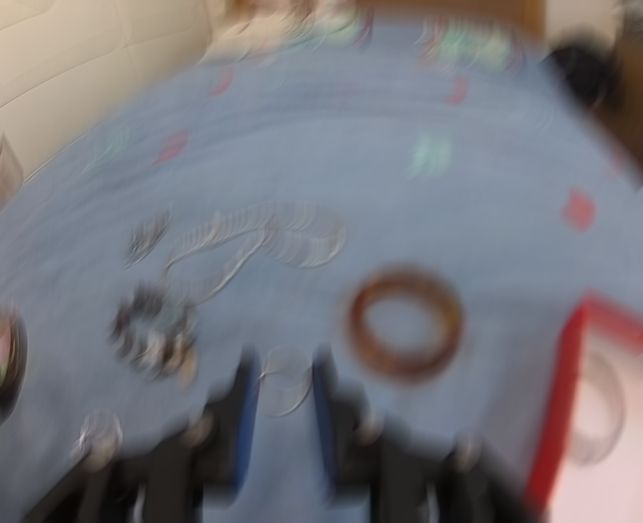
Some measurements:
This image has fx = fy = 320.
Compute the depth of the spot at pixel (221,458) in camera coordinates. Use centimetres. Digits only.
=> 6.6
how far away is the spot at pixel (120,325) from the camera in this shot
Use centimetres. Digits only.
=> 20.8
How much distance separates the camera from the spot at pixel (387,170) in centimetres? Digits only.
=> 33.1
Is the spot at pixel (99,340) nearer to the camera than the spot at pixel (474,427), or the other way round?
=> spot at pixel (474,427)
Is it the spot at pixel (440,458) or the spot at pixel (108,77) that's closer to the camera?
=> spot at pixel (440,458)
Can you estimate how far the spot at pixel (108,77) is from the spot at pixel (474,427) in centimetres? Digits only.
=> 154.3
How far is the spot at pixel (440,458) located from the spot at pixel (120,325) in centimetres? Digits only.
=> 23.2
